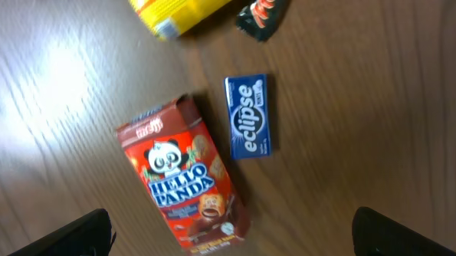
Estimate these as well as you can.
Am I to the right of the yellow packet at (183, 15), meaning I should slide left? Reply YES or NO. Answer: YES
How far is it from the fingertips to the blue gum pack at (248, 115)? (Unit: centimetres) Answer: 14.4cm
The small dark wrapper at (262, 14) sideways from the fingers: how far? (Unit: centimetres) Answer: 2.9cm right
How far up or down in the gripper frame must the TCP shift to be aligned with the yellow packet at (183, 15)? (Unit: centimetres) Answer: 7.7cm up
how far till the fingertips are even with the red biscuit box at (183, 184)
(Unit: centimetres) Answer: 11.0cm
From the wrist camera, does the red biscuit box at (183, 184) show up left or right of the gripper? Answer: left
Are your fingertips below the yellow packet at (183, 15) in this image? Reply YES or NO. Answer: YES
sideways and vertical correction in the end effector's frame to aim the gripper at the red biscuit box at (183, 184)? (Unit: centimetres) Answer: 4.0cm left, 5.8cm down
